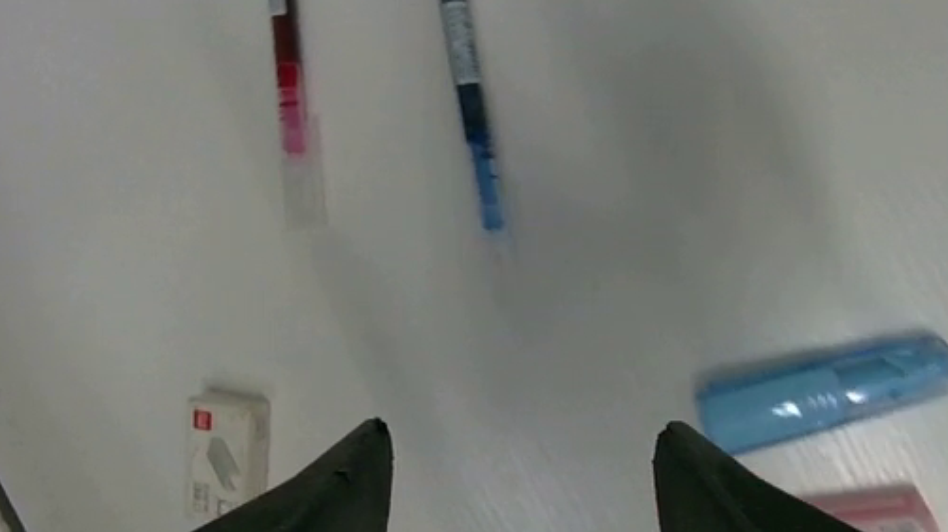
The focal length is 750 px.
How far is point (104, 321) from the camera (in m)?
0.336
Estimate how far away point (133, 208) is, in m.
0.324
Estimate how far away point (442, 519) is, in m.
0.305
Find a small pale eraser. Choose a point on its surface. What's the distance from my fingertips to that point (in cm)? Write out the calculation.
Where the fingertips would meet: at (522, 437), depth ≈ 14.9 cm
Small pale eraser: at (227, 423), depth ≈ 31.0 cm
Ahead = object depth - fingertip depth = 31.0 - 14.9 = 16.1 cm
Right of the fingertips ≈ -12.7 cm
Down from the fingertips ≈ 1.8 cm
Total distance = √(ahead² + right² + down²) = √(16.1² + (-12.7)² + 1.8²) = 20.6 cm
